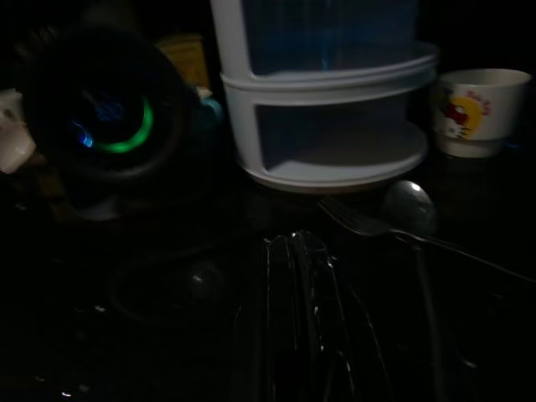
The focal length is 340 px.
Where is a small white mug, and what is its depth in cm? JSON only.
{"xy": [477, 102], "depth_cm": 33.7}
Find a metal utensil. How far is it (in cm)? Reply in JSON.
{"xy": [406, 196], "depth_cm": 29.8}
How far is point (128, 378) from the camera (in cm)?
19.8
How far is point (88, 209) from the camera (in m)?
0.36
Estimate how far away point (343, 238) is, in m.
0.29
